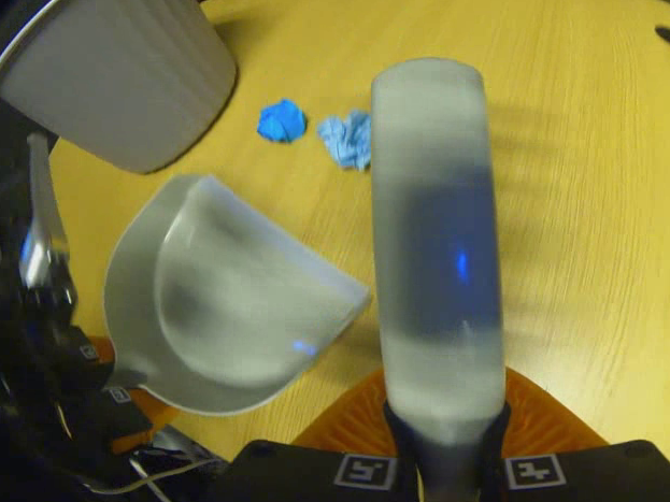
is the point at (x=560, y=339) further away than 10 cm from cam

yes

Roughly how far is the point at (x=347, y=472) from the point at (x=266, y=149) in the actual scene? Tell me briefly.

roughly 29.1 cm

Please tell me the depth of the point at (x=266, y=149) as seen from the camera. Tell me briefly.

Looks like 30.2 cm.

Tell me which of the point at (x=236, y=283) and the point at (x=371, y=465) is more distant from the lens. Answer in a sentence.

I think the point at (x=236, y=283).

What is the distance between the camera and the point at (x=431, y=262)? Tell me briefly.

About 9.5 cm from the camera.

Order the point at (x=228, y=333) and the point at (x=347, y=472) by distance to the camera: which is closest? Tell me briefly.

Should be the point at (x=347, y=472).

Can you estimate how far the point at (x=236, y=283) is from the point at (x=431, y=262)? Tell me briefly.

21.3 cm

